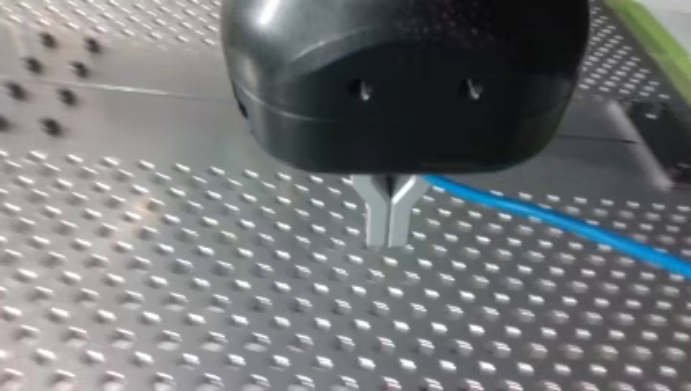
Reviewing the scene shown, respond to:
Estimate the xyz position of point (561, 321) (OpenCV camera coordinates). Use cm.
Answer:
(11.4, 6.0, 26.9)

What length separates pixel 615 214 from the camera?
0.333 metres

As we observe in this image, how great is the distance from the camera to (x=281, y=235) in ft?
0.907

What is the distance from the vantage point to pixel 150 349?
22.3 cm

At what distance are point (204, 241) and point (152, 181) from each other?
54mm

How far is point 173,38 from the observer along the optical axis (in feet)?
1.258

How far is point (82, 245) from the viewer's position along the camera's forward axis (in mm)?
252

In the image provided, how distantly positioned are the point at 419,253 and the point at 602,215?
0.139m

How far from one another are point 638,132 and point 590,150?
0.054 m

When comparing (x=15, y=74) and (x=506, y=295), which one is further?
(x=15, y=74)

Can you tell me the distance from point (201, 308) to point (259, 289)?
30 millimetres

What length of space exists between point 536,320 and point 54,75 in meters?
0.340

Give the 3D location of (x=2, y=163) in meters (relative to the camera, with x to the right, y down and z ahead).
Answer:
(-0.195, -0.026, 0.277)

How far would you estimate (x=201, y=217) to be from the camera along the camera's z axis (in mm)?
275

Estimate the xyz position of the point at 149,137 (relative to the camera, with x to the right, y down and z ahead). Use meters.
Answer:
(-0.126, -0.046, 0.310)

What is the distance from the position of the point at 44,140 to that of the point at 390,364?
0.777ft

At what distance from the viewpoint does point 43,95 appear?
0.319 metres

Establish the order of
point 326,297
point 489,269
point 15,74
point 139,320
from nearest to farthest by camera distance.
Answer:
point 139,320 → point 326,297 → point 489,269 → point 15,74

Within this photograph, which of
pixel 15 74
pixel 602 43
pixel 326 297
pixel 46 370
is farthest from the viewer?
pixel 602 43

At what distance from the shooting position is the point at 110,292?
0.781ft

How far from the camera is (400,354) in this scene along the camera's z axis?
0.790 feet

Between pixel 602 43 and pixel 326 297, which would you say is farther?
pixel 602 43

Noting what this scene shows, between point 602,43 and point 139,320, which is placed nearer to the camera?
point 139,320
